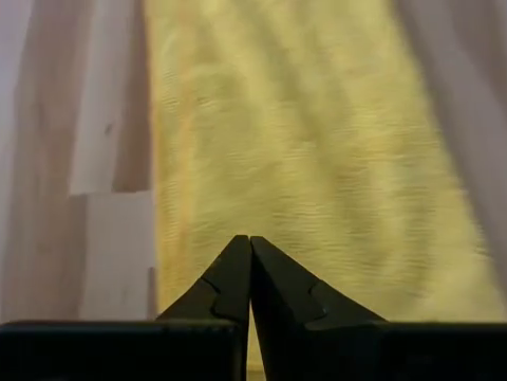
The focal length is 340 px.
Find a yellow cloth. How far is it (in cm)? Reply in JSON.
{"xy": [306, 138], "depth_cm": 19.1}
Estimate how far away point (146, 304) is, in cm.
16.6
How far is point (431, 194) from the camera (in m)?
0.18
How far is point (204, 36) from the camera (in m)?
0.22
